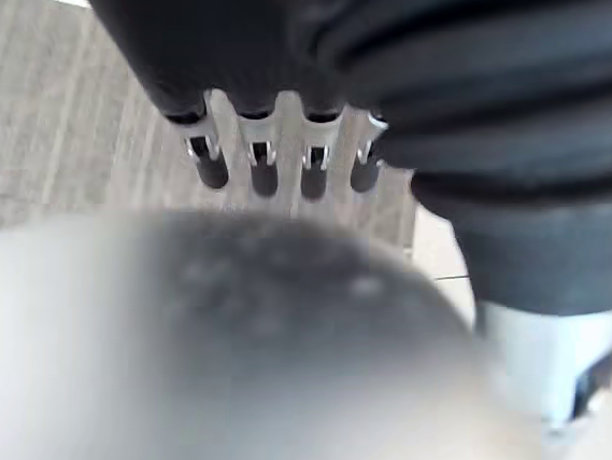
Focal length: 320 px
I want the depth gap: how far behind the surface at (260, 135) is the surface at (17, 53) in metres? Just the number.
0.506
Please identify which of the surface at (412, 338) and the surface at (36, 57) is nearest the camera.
surface at (412, 338)
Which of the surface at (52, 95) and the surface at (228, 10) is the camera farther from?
surface at (52, 95)
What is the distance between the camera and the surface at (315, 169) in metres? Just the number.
0.171
